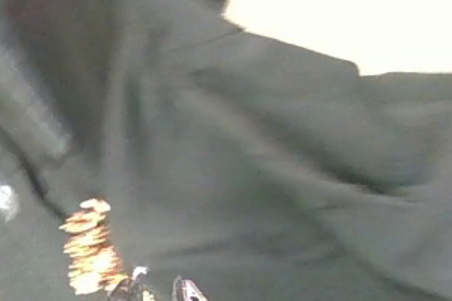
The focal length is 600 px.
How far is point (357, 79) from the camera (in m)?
0.198
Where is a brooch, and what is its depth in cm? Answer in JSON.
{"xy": [92, 250], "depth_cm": 22.6}
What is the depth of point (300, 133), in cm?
20.4
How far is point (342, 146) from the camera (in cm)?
20.0
